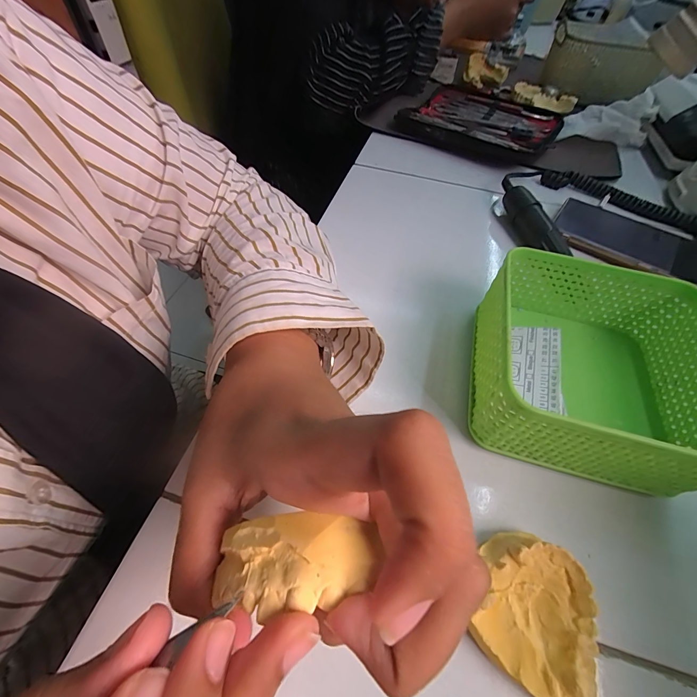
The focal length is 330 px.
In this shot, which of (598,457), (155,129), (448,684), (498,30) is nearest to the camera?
(448,684)

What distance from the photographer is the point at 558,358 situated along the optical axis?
22.0 centimetres

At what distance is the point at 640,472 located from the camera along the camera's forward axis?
7.05 inches

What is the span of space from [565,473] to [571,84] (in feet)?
2.187

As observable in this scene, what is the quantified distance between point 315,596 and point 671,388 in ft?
0.864

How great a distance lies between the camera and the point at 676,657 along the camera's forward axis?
6.27 inches

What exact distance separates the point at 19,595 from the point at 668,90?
2.701 feet

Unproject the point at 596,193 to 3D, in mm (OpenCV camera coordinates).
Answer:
(295, -184, 392)

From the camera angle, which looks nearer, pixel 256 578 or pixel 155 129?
pixel 256 578

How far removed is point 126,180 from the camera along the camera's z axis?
19.7cm

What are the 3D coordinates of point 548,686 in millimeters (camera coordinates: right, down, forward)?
(86, 146, 143)

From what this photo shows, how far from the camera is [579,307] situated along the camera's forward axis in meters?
0.255

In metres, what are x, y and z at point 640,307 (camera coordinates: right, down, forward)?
(0.213, -0.030, 0.241)

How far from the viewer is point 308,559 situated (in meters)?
0.090

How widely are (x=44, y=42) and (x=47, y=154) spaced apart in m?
0.053

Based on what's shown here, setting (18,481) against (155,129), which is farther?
(155,129)

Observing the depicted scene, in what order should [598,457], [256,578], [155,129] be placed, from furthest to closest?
1. [155,129]
2. [598,457]
3. [256,578]

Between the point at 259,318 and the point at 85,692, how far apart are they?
0.399 ft

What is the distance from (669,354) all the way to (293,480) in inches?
10.85

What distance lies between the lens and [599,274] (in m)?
0.228

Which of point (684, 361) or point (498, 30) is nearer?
point (684, 361)

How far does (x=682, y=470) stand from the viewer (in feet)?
0.542

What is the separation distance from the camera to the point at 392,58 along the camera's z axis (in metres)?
0.472
